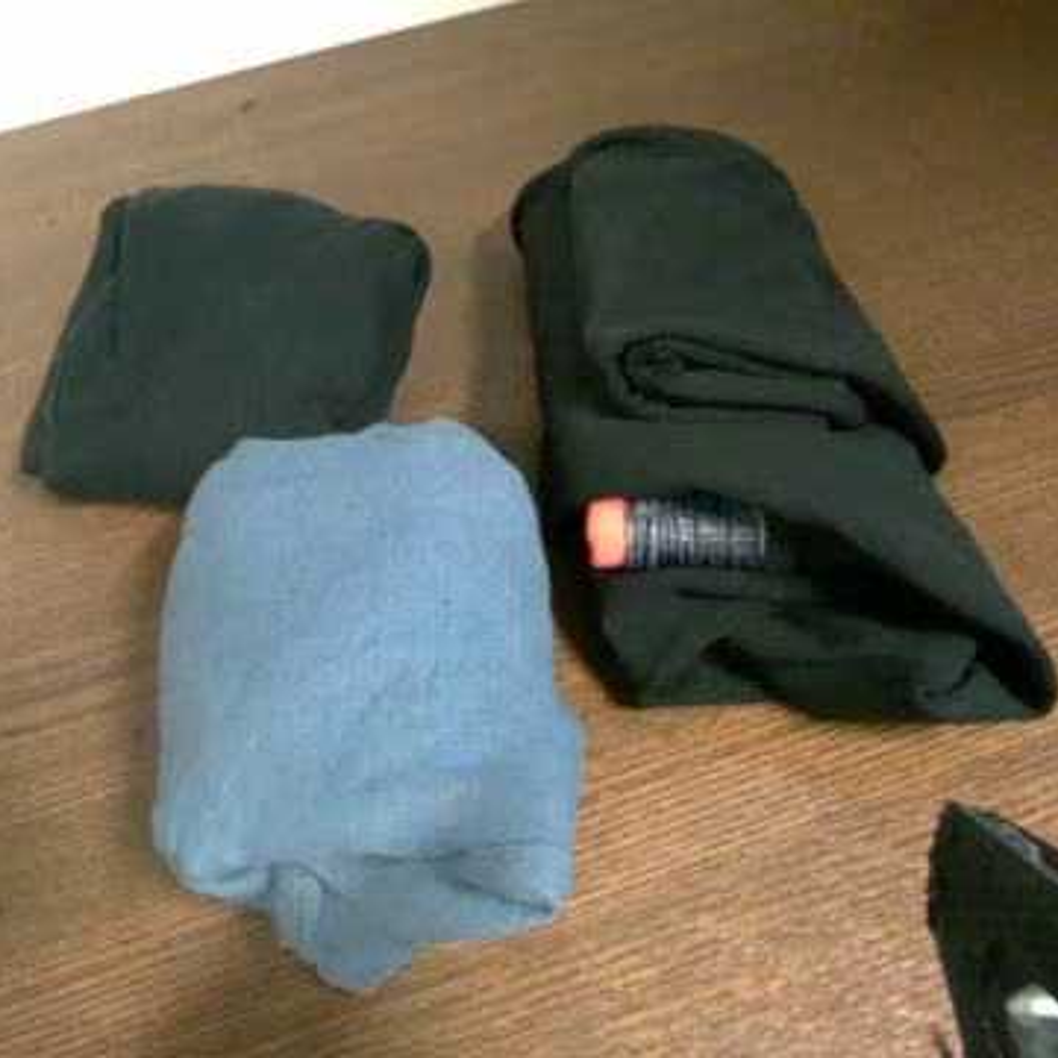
> Which way, left or right, should the black cloth at (721, 383) be dragged across the image to reach the light blue cloth at (368, 774)?
left
> Does the light blue cloth at (368, 774) measure wider than 130 millimetres?
No
> In the wrist camera image, which vertical direction is the black cloth at (721, 383) from the light blue cloth at (368, 774)? Reply with down or up.
up
